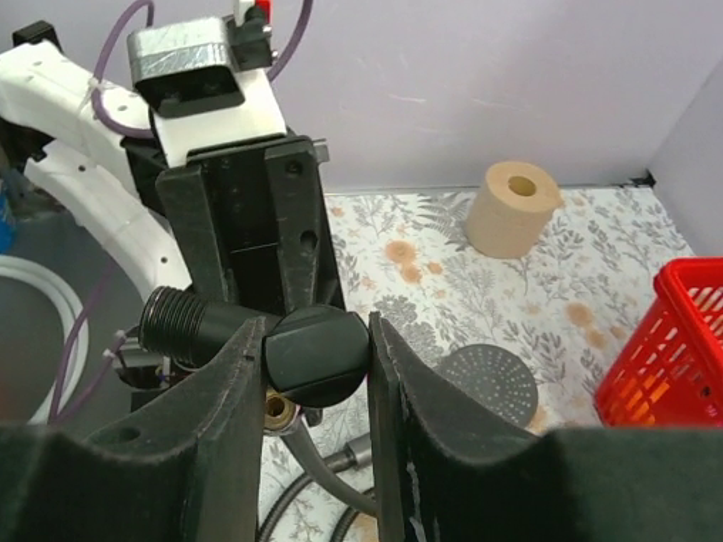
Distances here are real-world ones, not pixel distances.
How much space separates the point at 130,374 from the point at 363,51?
0.51m

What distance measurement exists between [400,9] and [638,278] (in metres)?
0.53

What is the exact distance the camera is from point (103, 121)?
1.322 ft

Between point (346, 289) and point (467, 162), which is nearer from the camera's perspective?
point (346, 289)

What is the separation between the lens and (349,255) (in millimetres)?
815

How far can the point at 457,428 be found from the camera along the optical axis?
0.08 m

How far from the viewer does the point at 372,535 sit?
59.2cm

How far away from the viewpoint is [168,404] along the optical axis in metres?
0.09

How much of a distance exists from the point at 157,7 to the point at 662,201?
0.86 metres

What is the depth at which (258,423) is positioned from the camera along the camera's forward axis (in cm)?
10.7

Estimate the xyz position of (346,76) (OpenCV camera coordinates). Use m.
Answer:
(-0.021, -0.271, 0.771)

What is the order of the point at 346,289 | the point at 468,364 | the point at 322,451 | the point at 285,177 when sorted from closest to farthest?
the point at 285,177, the point at 322,451, the point at 468,364, the point at 346,289

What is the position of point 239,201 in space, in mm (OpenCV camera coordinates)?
(-59, -34, 267)

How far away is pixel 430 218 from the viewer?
0.88m

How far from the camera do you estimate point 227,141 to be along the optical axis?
0.26m

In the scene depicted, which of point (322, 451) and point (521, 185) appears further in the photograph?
point (521, 185)

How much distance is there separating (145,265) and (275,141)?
0.34 m

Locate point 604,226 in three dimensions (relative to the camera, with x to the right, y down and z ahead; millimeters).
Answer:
(390, -72, 923)

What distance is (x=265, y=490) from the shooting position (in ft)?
1.98

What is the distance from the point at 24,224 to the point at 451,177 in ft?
2.21

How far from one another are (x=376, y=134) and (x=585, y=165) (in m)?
0.40

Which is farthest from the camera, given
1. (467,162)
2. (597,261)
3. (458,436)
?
(467,162)

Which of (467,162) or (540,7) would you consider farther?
(467,162)
